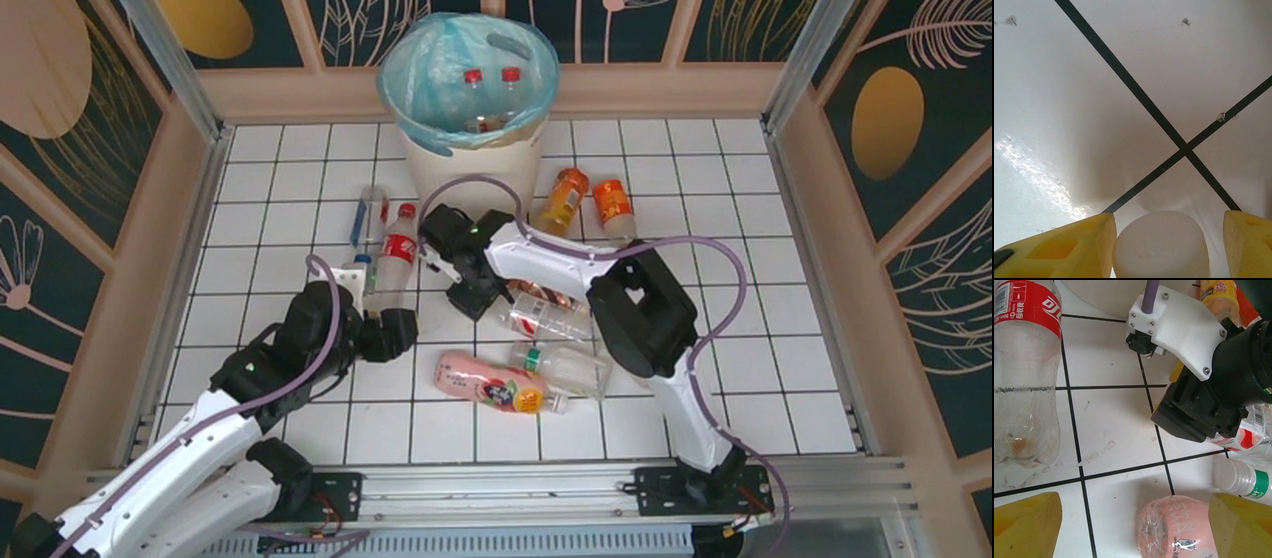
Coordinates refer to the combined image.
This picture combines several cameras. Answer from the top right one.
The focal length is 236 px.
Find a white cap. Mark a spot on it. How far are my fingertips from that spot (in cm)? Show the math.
Where the fingertips would meet: pixel (1169, 224), depth: about 9.3 cm
White cap: pixel (1161, 245), depth: about 7.5 cm
Forward = object depth - fingertip depth = 7.5 - 9.3 = -1.8 cm
Right of the fingertips: about -0.3 cm
Down from the fingertips: about 0.0 cm
Straight-line distance = sqrt(forward^2 + right^2 + down^2) = sqrt((-1.8)^2 + (-0.3)^2 + 0.0^2) = 1.8 cm
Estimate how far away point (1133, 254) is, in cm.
7.4
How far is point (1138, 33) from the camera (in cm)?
8.8
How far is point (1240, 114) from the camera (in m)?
0.104
